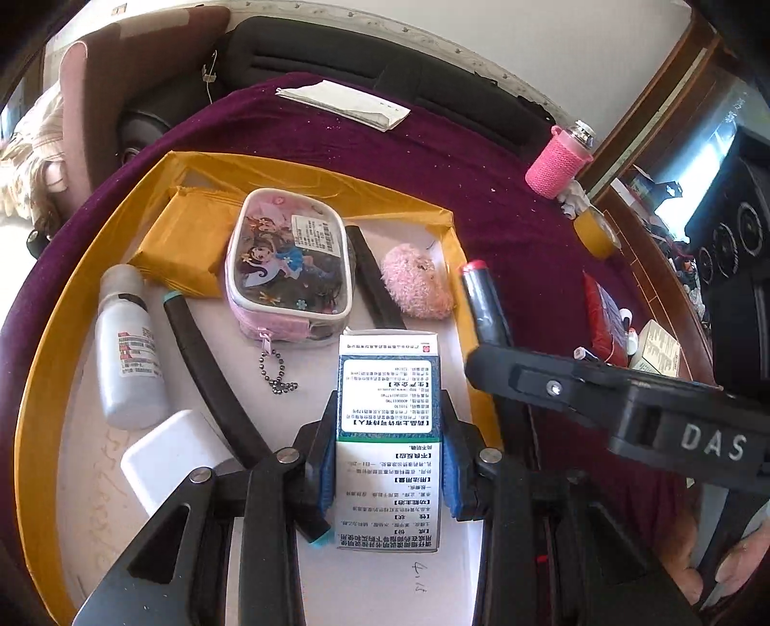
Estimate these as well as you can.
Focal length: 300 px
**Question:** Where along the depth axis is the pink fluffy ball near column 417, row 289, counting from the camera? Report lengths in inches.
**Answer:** The depth is 6.9 inches.

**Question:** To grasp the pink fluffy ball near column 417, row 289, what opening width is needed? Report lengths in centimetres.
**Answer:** Maybe 3.3 centimetres.

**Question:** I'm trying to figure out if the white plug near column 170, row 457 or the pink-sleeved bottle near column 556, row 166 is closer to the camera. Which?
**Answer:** The white plug is nearer the lens.

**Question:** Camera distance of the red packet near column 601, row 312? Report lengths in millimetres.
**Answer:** Around 294 millimetres.

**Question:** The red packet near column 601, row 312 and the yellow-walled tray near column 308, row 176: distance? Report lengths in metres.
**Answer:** Best guess: 0.350 metres.

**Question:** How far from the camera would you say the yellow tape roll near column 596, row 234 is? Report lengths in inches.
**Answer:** Estimated at 16.9 inches.

